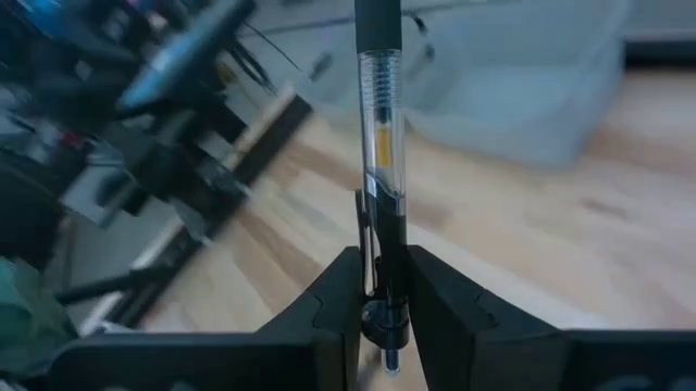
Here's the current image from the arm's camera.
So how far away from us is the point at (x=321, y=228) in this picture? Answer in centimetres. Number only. 45.2
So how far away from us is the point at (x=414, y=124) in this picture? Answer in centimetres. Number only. 39.8
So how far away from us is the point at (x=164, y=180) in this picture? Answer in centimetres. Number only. 53.0
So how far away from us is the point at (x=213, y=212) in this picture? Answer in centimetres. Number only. 59.7
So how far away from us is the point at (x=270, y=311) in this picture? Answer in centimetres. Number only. 41.9
